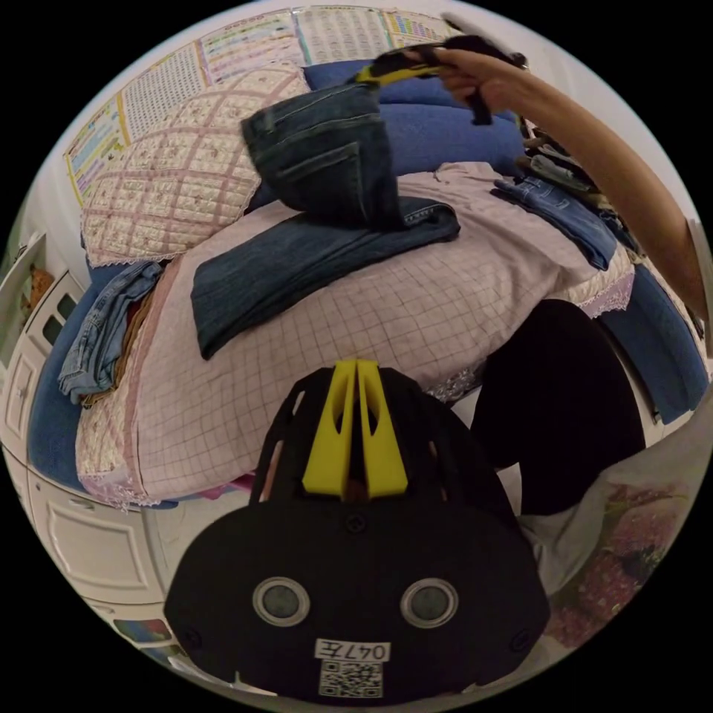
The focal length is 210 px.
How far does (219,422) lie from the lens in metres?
0.216

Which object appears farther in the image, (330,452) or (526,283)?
(526,283)

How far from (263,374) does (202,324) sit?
151 millimetres

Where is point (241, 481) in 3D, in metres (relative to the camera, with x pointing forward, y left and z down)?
(0.231, 0.163, 0.162)

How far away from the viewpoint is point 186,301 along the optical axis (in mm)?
364

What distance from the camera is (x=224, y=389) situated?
234 mm

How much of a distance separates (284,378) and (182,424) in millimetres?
174

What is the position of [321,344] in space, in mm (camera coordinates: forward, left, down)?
(244, 47, -23)

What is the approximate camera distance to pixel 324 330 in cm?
25.4

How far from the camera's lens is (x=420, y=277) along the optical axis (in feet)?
0.921

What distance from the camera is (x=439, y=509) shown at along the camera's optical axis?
49mm

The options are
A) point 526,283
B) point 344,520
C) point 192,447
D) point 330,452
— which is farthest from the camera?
point 526,283

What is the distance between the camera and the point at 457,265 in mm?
286

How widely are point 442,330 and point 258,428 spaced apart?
9.44 inches

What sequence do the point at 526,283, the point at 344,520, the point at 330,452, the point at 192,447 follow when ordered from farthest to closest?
the point at 526,283 → the point at 192,447 → the point at 330,452 → the point at 344,520

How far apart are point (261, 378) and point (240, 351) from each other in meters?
0.063

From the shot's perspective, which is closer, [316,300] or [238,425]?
[238,425]

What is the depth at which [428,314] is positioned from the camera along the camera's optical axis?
9.78 inches

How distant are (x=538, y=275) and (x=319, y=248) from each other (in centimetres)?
36.6

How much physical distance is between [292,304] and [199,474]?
267 mm

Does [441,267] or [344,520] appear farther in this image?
[441,267]

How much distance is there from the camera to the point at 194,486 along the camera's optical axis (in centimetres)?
19.4

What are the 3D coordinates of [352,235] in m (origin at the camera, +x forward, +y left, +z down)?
(0.304, 0.014, -0.207)
